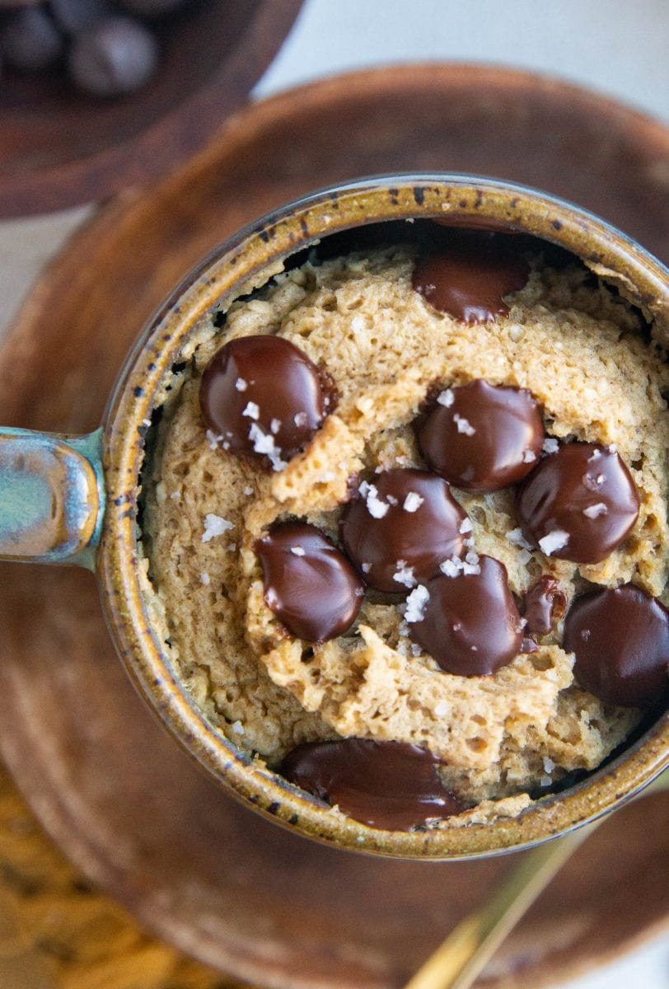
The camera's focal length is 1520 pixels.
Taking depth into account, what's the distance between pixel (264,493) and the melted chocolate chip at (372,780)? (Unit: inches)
Just about 1.6 inches.
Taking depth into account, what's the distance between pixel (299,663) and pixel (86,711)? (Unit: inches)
Just about 2.9 inches.
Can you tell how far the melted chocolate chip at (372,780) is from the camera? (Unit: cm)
20.6 centimeters, roughly.
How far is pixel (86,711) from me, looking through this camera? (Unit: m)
I'd say 0.264 meters.
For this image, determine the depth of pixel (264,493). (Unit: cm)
20.4 centimeters, roughly.
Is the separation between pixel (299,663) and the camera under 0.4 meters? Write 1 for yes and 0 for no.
1
